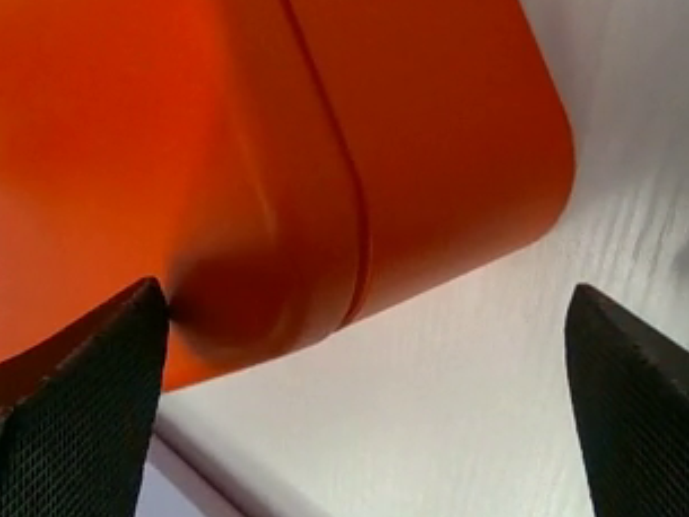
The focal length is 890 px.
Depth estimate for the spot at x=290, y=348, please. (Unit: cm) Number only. 13.4
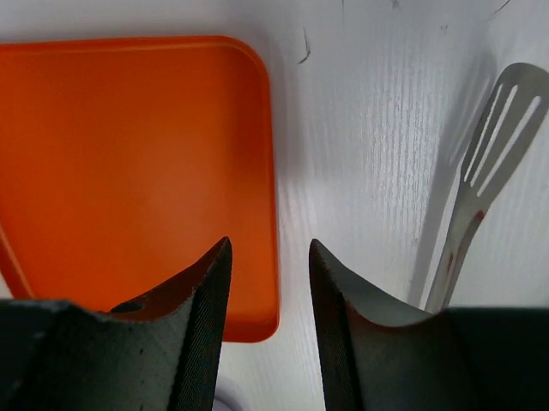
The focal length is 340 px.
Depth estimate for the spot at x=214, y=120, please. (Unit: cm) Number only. 17.5
